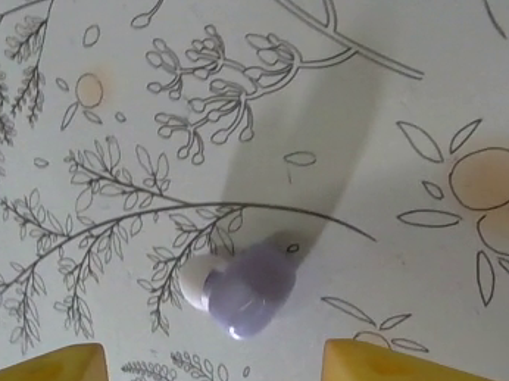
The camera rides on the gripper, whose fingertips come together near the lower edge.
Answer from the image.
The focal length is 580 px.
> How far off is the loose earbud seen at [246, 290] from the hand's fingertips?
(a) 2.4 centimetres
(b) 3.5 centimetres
(a) 2.4 centimetres
